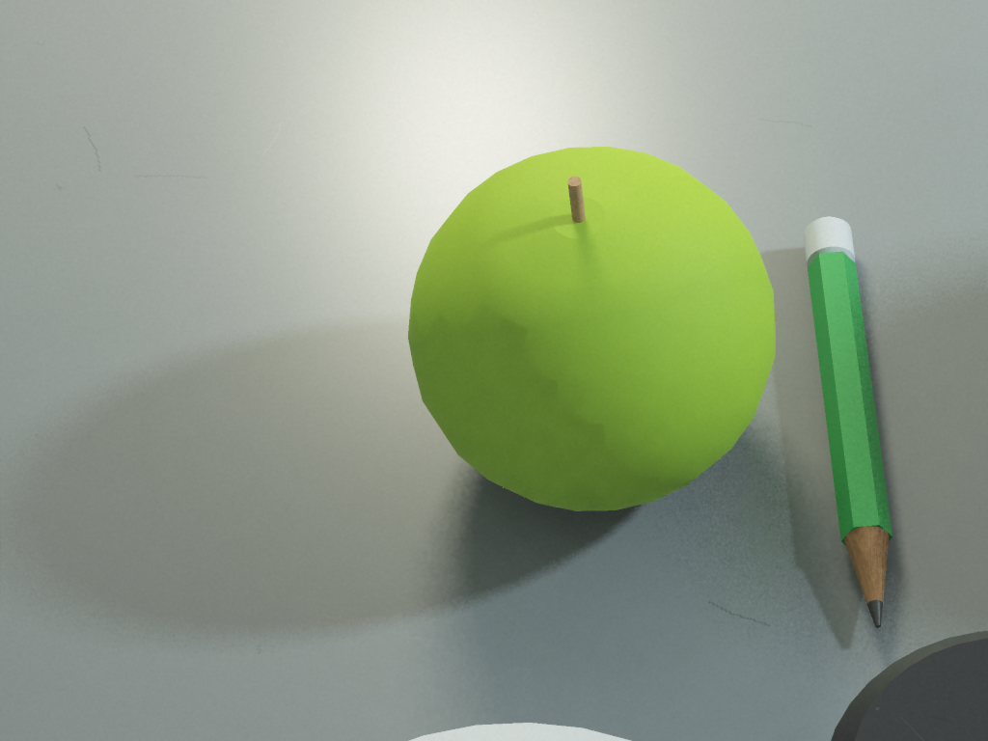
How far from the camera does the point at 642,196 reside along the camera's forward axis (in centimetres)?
66.4

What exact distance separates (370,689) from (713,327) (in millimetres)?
95

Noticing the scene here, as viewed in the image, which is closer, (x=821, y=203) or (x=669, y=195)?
(x=669, y=195)

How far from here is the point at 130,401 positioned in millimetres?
727

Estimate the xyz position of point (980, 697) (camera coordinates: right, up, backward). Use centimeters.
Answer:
(6.9, -4.6, -50.5)

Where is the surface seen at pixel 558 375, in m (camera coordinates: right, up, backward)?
(0.012, -0.001, -0.652)

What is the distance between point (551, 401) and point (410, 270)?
9.5 centimetres

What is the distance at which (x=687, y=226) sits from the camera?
66.2 cm

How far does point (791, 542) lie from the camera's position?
0.689 metres

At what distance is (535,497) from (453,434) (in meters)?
0.020

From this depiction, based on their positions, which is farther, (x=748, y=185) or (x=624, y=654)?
(x=748, y=185)

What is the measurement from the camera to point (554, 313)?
652mm

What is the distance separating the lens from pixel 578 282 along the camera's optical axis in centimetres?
65.3

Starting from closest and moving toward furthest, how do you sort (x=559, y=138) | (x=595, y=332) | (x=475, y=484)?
1. (x=595, y=332)
2. (x=475, y=484)
3. (x=559, y=138)

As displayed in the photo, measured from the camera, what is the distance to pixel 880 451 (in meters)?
0.694

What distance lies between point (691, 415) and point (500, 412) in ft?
0.116

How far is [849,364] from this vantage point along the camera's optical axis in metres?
0.703
